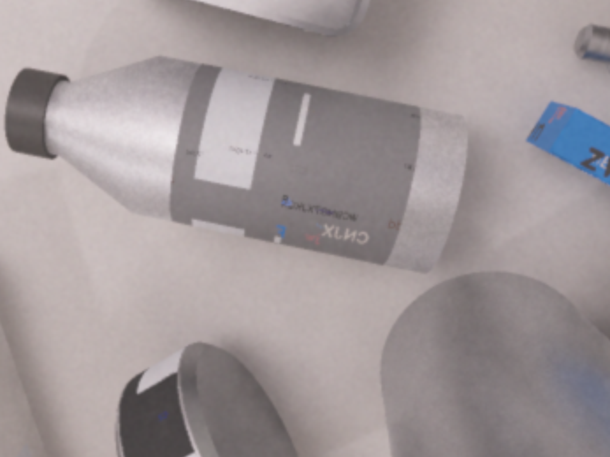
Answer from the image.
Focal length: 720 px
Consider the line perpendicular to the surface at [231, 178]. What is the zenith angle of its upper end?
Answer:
approximately 7°
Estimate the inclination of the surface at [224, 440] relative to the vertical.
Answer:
approximately 0°
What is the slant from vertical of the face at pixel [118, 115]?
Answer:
approximately 57°
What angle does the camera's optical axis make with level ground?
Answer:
approximately 75°
